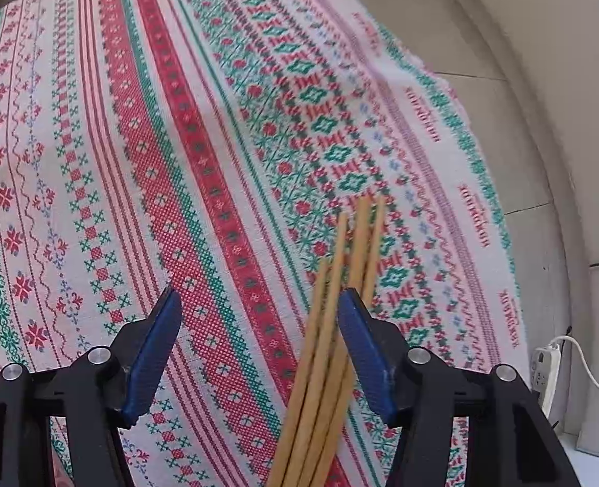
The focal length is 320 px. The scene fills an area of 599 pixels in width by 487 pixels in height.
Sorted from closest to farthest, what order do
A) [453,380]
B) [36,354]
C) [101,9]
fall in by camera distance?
[453,380] → [36,354] → [101,9]

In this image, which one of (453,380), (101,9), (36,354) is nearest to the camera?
(453,380)

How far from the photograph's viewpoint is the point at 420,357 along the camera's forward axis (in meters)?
0.077

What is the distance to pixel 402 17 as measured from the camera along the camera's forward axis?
52.9 centimetres

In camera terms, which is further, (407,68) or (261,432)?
(407,68)

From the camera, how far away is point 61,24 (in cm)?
13.8

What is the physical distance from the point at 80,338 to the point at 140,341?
0.085 m

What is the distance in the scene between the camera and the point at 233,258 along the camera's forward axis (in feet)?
0.479

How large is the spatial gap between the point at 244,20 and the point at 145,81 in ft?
0.245

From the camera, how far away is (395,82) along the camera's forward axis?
17.6 cm

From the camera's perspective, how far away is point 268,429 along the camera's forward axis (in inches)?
5.36

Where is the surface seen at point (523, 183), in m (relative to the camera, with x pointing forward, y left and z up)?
(0.510, -0.458, 0.106)

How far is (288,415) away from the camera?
137 millimetres

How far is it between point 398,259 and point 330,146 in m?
0.070

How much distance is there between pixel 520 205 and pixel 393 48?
478mm

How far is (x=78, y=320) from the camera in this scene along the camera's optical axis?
0.127 metres

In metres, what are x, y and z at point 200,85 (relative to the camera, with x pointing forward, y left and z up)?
(0.145, 0.051, 0.083)

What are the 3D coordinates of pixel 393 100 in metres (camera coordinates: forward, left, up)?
(0.174, -0.060, 0.086)

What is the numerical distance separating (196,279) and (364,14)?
21.1cm

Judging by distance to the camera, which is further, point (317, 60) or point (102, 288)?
point (317, 60)

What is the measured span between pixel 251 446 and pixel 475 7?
2.968ft

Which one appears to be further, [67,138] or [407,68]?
[407,68]

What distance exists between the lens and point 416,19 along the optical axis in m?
0.536
